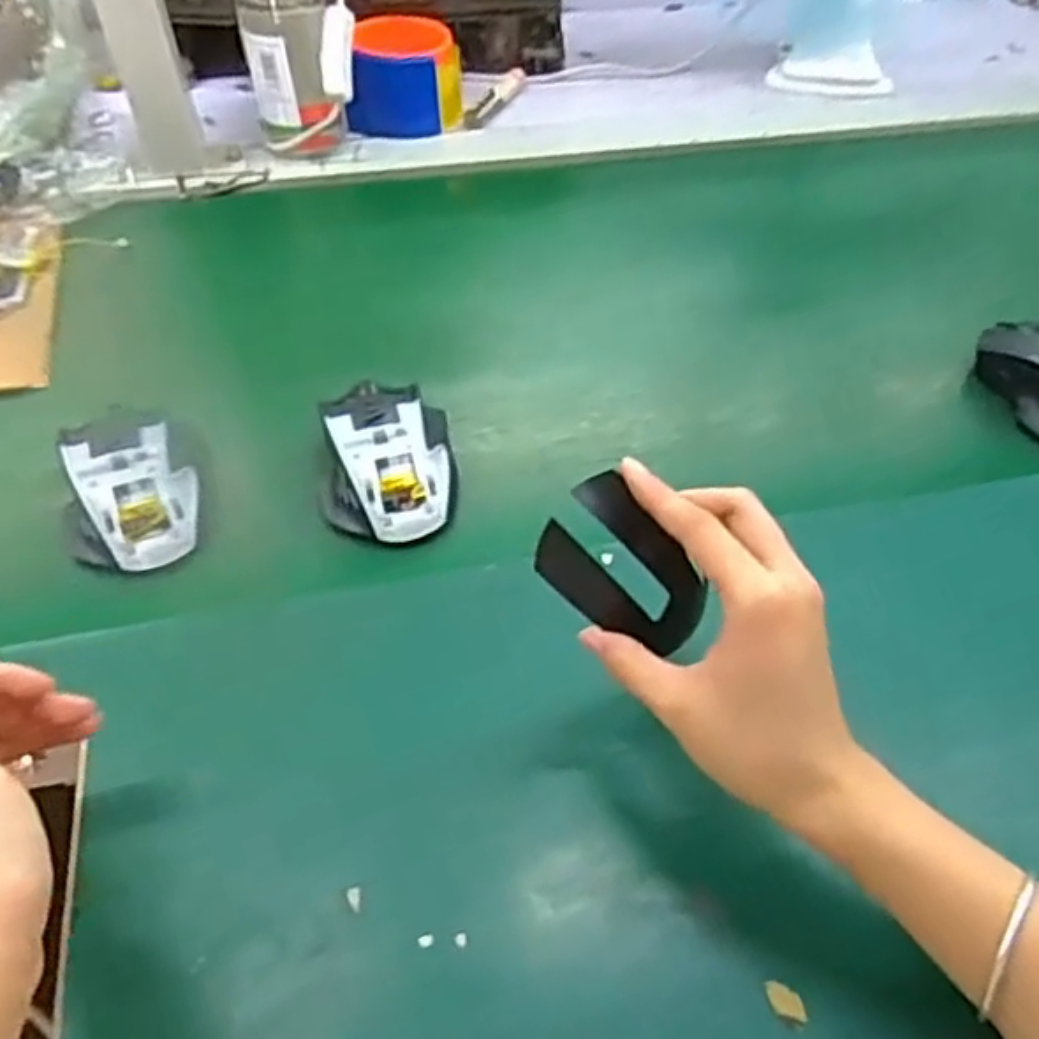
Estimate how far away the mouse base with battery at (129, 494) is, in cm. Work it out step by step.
Endpoints: (126, 414), (126, 574)
Physical size ~ 8.7 cm
Size in the image = 574 - 414 = 160 px
Focal length ~ 990 px
Distance from the camera = focal length * physical size / size in the image = 990 * 8.7 / 160 = 53.8 cm
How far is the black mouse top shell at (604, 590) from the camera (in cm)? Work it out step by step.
Endpoints: (549, 519), (683, 645)
Physical size ~ 7.5 cm
Size in the image = sqrt((683 - 549)**2 + (645 - 519)**2) = 184 px
Distance from the camera = focal length * physical size / size in the image = 990 * 7.5 / 184 = 40.4 cm
